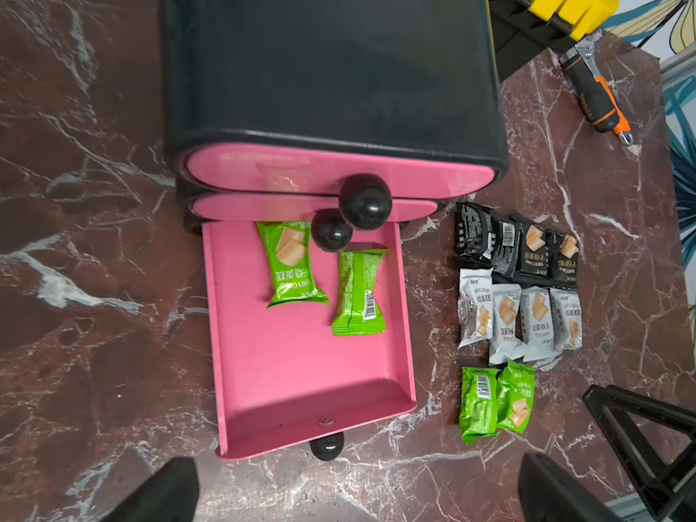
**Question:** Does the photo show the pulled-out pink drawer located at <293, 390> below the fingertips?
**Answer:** No

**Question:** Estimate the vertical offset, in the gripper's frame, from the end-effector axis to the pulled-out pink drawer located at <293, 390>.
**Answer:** Down: 13.7 centimetres

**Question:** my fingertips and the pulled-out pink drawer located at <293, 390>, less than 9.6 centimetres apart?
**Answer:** No

